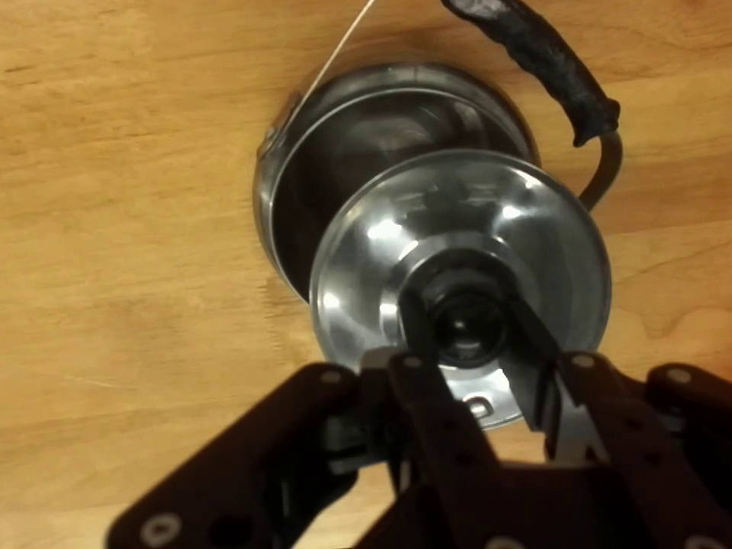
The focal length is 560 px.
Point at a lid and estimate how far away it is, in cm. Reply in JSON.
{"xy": [462, 231], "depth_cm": 17.1}
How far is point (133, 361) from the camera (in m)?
0.311
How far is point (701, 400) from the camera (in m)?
0.112
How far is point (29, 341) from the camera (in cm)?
30.3
